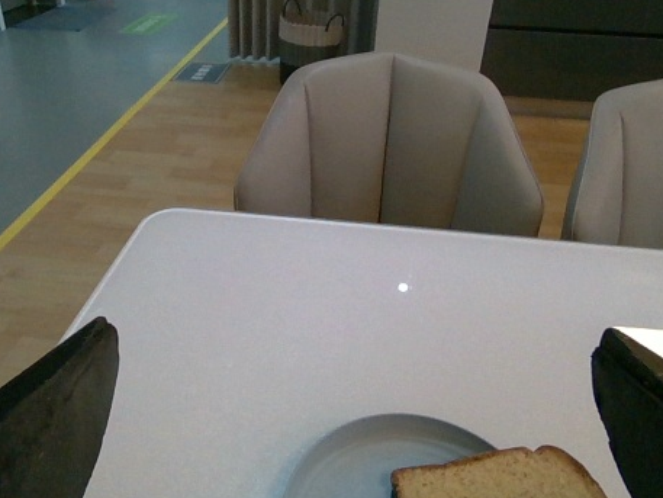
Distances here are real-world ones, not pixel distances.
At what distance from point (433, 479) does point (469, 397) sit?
12.7cm

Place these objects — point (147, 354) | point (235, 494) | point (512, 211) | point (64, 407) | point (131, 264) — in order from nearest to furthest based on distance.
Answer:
point (64, 407) → point (235, 494) → point (147, 354) → point (131, 264) → point (512, 211)

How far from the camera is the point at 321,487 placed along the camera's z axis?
467 millimetres

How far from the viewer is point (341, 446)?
490mm

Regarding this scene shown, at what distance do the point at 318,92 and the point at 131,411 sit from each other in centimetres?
54.9

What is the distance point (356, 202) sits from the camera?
0.95 m

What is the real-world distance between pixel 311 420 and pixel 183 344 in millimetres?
166

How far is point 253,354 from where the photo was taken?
0.60m

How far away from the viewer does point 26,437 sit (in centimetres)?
7.2

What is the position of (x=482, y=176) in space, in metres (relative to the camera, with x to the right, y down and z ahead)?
(0.228, -0.111, 0.889)

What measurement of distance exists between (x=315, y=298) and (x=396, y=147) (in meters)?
0.34

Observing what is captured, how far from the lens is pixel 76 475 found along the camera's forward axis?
8.6cm

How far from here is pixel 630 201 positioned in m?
0.90

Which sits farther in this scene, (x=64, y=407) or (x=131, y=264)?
(x=131, y=264)

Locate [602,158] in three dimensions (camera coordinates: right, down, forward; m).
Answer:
(0.402, -0.134, 0.873)

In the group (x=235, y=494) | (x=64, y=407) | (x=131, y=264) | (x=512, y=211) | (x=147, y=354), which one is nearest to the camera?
(x=64, y=407)

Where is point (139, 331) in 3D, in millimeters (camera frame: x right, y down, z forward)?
(-207, 89, 620)

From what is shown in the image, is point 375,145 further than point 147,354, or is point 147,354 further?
point 375,145

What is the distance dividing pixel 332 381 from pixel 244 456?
119 mm

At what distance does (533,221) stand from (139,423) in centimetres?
61.1

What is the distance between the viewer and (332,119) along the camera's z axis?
893mm

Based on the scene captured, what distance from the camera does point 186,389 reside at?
1.813ft

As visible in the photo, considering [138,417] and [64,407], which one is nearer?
[64,407]
